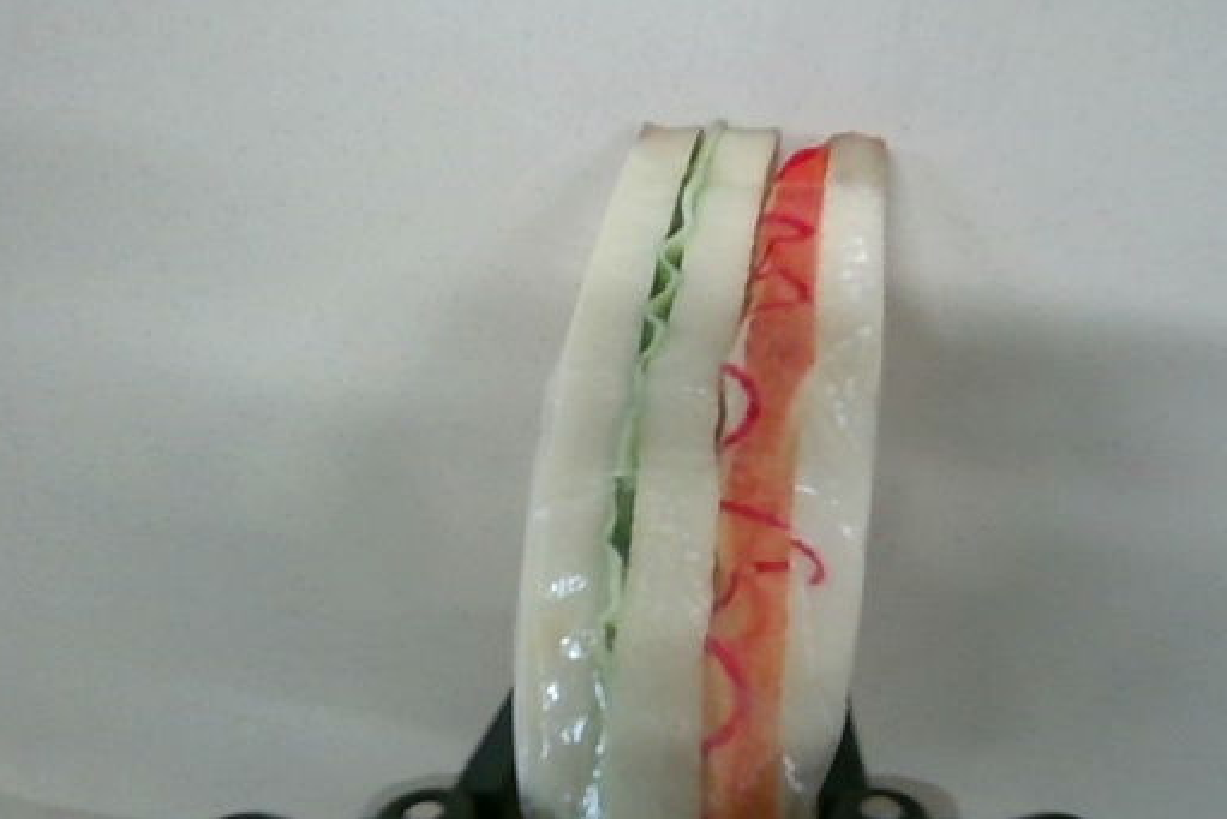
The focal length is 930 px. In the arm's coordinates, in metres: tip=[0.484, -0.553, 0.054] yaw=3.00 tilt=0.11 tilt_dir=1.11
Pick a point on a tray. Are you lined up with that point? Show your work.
Tray: pixel (318, 94)
Spot straight below the gripper: (684, 728)
Gap right in the image ≈ -0.072 m
Gap up in the image ≈ 0.110 m
Image right, in the arm's axes = (cos(yaw), sin(yaw)) = (cos(3.00), sin(3.00)) = (-0.990, 0.141)
Image up, in the arm's axes = (-sin(yaw), cos(yaw)) = (-0.141, -0.990)
Move = gap right × image right + gap up × image up = -0.072 × (-0.990, 0.141) + 0.110 × (-0.141, -0.990) = (0.056, -0.119) m
Goal = tip + move = (0.484, -0.553) + (0.056, -0.119) = (0.540, -0.672) m
Length of the move = √(0.056² + (-0.119)²) = 0.132 m
Lined up (within 0.02 m)? 0.132 ≥ 0.02, so no
